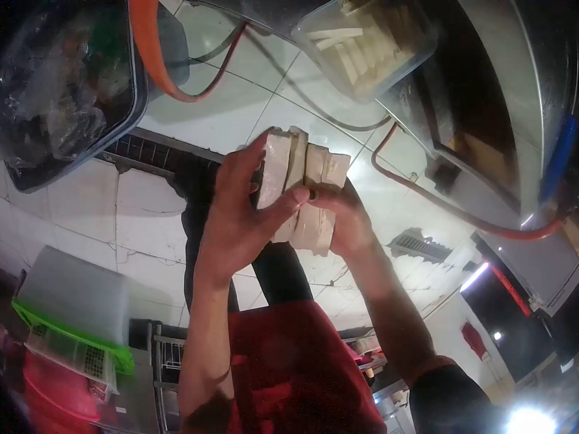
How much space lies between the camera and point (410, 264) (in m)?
1.52

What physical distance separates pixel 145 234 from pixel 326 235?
0.83 meters

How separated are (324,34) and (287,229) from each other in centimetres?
36.4

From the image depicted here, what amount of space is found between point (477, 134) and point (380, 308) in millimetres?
776

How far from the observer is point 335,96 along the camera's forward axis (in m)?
0.64

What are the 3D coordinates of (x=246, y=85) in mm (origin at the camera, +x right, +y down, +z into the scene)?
(-131, -385, 567)

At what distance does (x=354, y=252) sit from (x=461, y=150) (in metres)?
0.73

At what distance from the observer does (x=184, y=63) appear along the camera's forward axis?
0.48 meters

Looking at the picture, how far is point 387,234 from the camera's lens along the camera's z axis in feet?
3.98

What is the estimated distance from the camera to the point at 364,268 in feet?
0.91

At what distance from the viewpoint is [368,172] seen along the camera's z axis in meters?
0.87

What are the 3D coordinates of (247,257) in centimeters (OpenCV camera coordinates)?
(-4.1, 3.8, 20.8)

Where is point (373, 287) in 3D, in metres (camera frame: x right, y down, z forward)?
(0.114, 0.098, 0.280)

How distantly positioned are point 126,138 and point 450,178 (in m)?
1.39

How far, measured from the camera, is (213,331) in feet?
0.70

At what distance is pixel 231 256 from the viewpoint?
7.94 inches

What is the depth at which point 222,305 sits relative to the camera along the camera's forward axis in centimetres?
22.3
